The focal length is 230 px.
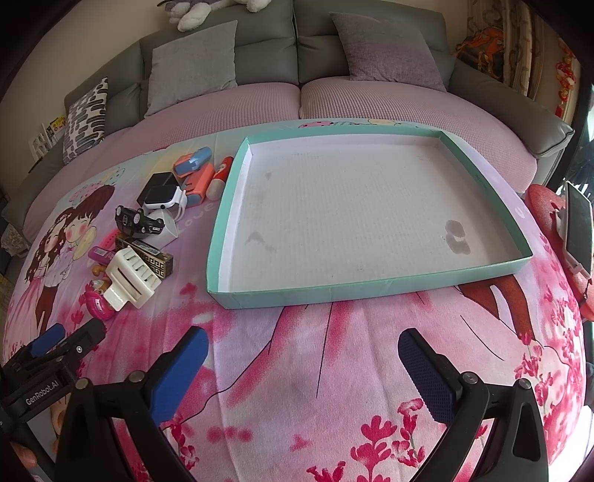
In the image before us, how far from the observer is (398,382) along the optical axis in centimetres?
12.9

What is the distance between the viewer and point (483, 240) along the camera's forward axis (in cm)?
18.1

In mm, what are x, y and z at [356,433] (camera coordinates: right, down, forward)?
(35, 109, 112)

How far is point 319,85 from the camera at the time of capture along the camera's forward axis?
1.972 ft

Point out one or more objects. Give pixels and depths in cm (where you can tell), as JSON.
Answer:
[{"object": "teal shallow tray", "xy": [371, 287], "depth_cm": 14.9}, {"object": "stand", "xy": [577, 226]}, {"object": "white smartwatch", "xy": [163, 195], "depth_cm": 21.1}, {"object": "small red bottle", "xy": [219, 178], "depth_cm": 25.0}]

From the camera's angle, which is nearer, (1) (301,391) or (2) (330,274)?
(1) (301,391)

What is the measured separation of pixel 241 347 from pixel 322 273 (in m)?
0.085

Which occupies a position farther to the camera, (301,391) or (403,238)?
(403,238)

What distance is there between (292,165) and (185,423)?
0.952 ft

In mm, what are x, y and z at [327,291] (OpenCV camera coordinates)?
(18, 20, 153)

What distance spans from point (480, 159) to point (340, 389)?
41.3cm

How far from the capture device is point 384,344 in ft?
0.477

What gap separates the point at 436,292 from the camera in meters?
0.160

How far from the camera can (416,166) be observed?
0.822 ft

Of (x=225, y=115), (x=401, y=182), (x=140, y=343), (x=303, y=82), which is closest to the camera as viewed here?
(x=140, y=343)

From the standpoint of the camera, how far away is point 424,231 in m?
0.194

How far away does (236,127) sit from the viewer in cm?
42.8

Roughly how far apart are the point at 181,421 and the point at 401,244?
0.230m
